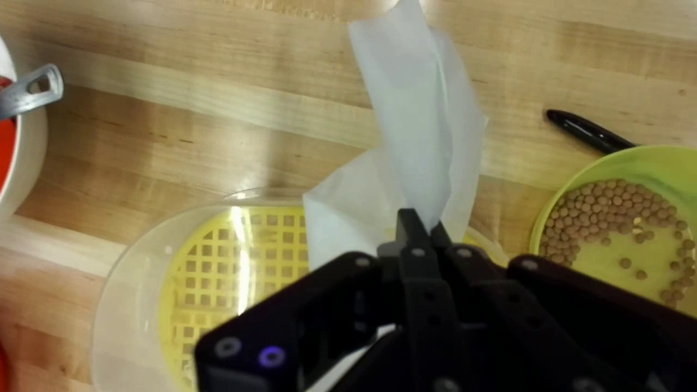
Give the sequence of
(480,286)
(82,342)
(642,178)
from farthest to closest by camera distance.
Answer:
(82,342) → (642,178) → (480,286)

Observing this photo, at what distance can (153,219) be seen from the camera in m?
0.286

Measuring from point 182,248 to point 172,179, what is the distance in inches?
2.07

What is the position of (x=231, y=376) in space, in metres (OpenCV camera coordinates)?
(-0.022, 0.034, 0.075)

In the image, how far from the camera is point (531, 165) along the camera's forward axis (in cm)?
25.1

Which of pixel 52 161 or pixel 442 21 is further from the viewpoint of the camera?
pixel 52 161

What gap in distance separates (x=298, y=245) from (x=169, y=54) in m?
0.165

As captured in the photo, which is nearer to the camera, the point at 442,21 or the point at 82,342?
the point at 442,21

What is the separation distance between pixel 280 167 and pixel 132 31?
149 mm

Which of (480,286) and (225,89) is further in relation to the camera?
(225,89)

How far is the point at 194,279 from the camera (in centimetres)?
26.3

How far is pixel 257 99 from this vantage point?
275mm

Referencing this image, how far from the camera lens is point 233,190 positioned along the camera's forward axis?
0.277m

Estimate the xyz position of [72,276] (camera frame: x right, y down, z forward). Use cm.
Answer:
(-20.3, 6.0, 29.4)

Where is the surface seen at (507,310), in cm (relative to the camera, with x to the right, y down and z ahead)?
(3.5, 2.5, 8.9)

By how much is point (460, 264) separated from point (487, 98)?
169 millimetres

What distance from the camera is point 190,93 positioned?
11.09 inches

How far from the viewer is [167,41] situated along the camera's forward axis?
284 millimetres

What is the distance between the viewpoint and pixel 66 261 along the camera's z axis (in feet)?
0.967

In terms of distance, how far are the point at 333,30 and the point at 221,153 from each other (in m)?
0.114

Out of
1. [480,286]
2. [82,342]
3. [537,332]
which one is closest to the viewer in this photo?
[537,332]

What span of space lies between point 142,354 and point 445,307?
0.254m

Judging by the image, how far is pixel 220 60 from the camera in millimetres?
279
